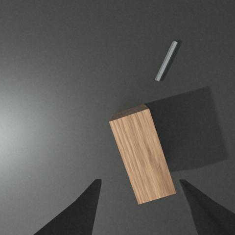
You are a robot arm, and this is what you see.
Is the block @ x=142, y=153 more remote from the camera than the spot at pixel x=140, y=223? Yes or no? No.
Distance between the spot at pixel x=117, y=164 and the block @ x=142, y=153 please
[mm] roughly 84 millimetres
Is the spot at pixel x=40, y=30 more remote from the camera than the spot at pixel x=2, y=181? Yes or no? No.
I'd like to know the distance between the spot at pixel x=40, y=30 and the spot at pixel x=140, y=223. [mm] It's about 320 millimetres.
The spot at pixel x=44, y=219 is how far from the spot at pixel x=2, y=181, in mm? Approximately 89 millimetres.
does the spot at pixel x=168, y=163 exceed 100 millimetres in distance from the camera
Yes or no? Yes.
Checking: how far is the spot at pixel x=77, y=103 from my camera right now, in mm? Estimated at 258 millimetres.
